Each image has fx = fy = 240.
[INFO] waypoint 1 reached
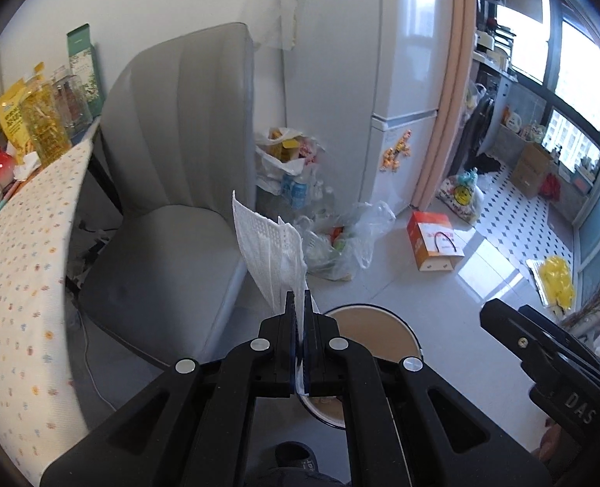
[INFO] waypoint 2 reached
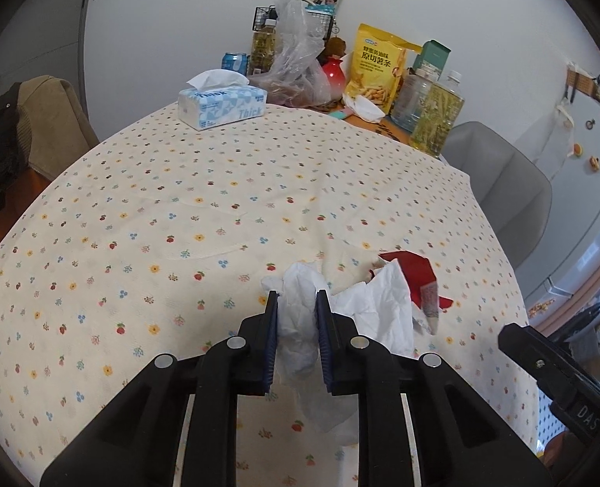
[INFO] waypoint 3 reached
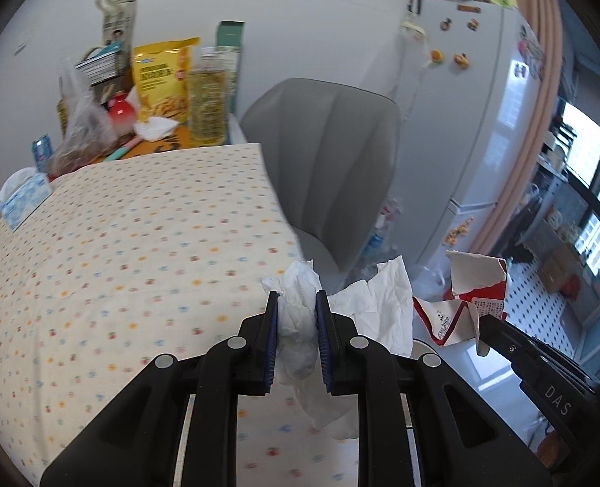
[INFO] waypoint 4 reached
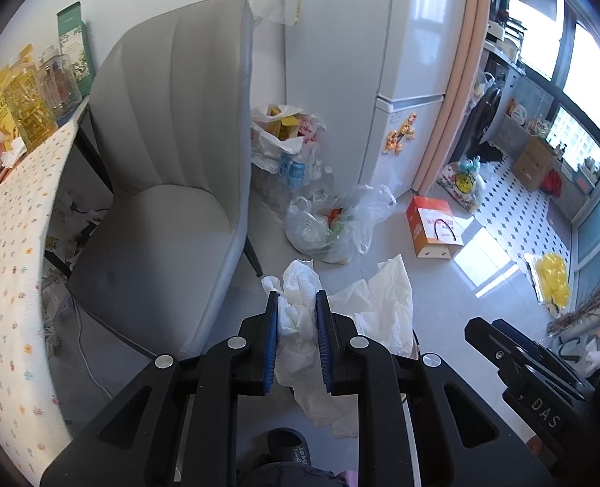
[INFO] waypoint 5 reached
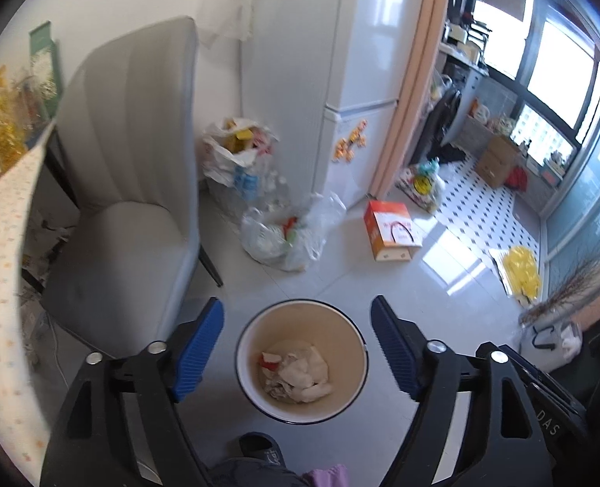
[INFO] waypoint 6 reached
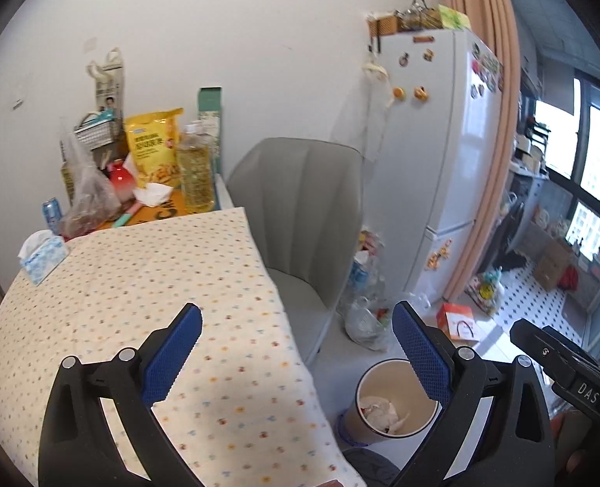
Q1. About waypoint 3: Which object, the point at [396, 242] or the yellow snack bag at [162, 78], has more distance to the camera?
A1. the point at [396, 242]

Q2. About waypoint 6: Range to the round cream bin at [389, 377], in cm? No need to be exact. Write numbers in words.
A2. sixty-one centimetres

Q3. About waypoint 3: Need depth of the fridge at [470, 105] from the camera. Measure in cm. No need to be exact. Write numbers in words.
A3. fifty-seven centimetres

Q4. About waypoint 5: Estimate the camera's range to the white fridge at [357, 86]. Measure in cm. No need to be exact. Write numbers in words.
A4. sixty centimetres

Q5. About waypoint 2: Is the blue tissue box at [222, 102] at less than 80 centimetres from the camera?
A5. yes

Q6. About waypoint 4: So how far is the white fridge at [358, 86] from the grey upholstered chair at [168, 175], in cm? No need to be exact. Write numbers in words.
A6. sixty-two centimetres

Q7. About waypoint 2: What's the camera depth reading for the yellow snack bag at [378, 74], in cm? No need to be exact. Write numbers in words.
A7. fifty-four centimetres

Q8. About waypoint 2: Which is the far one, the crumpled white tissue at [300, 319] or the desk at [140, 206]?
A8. the desk

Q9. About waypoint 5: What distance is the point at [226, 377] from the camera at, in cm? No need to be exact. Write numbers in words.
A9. sixty-nine centimetres

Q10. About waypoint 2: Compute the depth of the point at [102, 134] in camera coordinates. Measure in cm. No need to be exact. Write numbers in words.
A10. one hundred one centimetres

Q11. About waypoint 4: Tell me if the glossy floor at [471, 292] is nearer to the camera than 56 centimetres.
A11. no

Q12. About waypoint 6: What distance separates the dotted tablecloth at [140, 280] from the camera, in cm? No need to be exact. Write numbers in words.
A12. thirty-six centimetres

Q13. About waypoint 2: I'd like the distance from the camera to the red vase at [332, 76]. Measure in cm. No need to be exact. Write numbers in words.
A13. fifty-four centimetres

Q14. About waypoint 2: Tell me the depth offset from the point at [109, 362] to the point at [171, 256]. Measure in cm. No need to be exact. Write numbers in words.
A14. seven centimetres

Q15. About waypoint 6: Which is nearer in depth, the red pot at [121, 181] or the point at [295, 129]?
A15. the red pot at [121, 181]

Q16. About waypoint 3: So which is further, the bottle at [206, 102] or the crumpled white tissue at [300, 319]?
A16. the bottle

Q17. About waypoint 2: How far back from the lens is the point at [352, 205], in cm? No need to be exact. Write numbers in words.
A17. twenty-six centimetres

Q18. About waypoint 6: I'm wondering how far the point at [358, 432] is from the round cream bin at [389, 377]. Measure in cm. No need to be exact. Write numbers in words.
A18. nineteen centimetres

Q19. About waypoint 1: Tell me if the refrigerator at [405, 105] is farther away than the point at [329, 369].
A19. yes

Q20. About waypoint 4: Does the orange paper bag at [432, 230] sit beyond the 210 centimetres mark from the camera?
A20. no

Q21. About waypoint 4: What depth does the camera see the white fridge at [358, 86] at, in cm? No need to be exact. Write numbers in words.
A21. sixty-one centimetres

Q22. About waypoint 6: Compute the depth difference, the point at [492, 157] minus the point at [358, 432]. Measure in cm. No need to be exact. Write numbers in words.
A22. thirty-three centimetres

